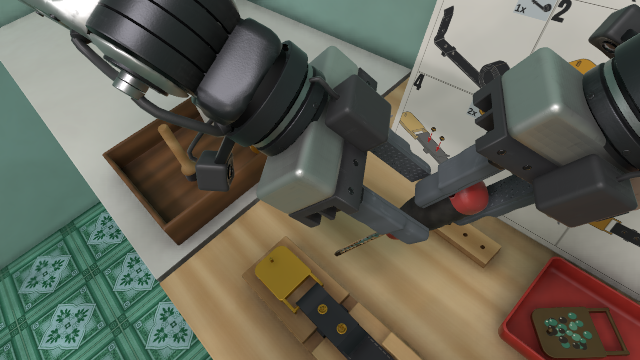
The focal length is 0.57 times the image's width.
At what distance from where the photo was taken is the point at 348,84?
0.718 ft

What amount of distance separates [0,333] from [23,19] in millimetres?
1153

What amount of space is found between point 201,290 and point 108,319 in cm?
112.2

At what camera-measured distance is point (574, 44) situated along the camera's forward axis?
409 millimetres

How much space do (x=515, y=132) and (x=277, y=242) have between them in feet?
1.345

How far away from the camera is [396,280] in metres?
0.484

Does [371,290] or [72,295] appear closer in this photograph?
[371,290]

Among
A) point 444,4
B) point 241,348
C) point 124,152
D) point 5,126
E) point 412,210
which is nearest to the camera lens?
point 412,210

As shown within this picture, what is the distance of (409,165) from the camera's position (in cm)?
30.3

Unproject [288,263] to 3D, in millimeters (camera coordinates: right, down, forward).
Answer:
(-41, 109, 480)

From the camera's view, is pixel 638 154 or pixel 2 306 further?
pixel 2 306

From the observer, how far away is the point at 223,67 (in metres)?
0.199

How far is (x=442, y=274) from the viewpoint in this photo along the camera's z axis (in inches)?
18.90

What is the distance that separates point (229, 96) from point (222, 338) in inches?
14.82

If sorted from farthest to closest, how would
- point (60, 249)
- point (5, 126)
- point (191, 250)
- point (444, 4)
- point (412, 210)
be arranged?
point (60, 249), point (5, 126), point (191, 250), point (444, 4), point (412, 210)

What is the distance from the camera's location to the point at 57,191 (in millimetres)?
1592

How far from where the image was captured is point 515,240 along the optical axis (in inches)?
19.43

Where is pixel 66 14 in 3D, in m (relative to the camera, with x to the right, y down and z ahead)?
(-0.131, -0.085, 0.190)

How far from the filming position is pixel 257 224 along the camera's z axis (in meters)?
0.571

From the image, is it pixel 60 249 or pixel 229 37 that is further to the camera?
pixel 60 249

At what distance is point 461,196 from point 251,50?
0.574 feet

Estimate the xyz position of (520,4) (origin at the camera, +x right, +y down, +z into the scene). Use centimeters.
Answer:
(23.7, -20.7, 43.6)

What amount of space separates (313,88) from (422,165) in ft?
0.443
